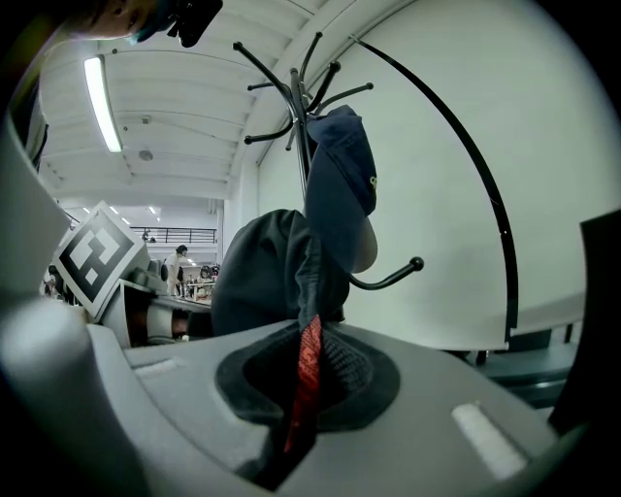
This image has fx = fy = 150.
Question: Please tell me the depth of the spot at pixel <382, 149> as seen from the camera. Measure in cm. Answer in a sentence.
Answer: In this image, the depth of the spot at pixel <382, 149> is roughly 49.4 centimeters.

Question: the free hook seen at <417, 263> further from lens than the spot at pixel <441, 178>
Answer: no

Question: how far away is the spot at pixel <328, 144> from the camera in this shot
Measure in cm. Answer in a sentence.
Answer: The spot at pixel <328, 144> appears at a camera distance of 13.6 centimeters.

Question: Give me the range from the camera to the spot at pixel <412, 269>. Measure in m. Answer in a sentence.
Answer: The z-distance from the camera to the spot at pixel <412, 269> is 0.182 meters.

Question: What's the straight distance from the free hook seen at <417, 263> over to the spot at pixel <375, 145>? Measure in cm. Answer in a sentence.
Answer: The distance of the free hook seen at <417, 263> from the spot at pixel <375, 145> is about 57.7 centimeters.

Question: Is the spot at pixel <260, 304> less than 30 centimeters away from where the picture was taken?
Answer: yes

